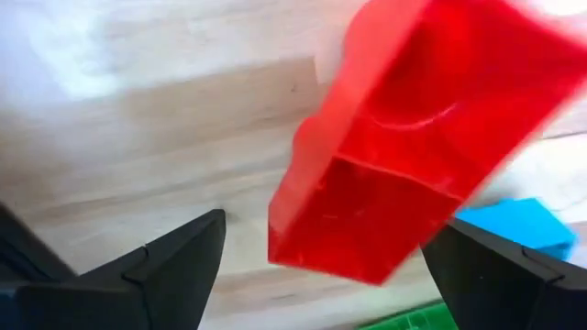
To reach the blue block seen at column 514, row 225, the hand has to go right.
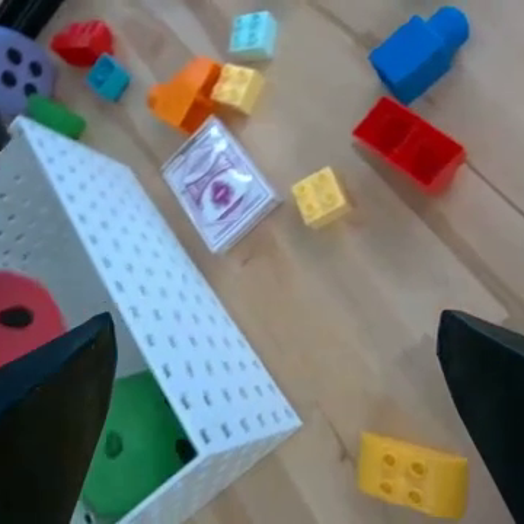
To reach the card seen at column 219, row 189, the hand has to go left.
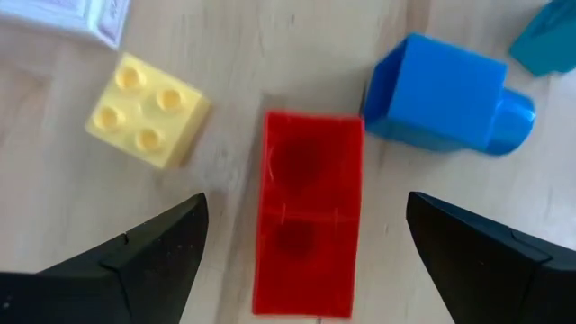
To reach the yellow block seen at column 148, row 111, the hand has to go left.
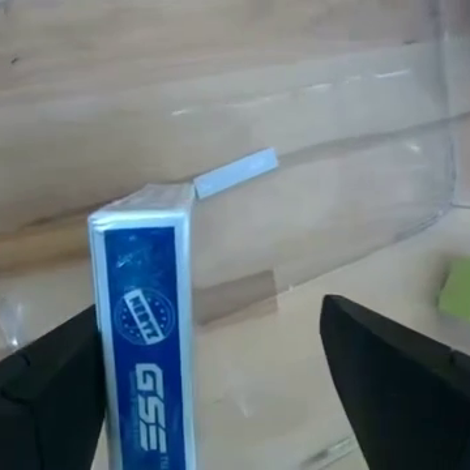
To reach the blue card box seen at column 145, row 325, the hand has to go left.
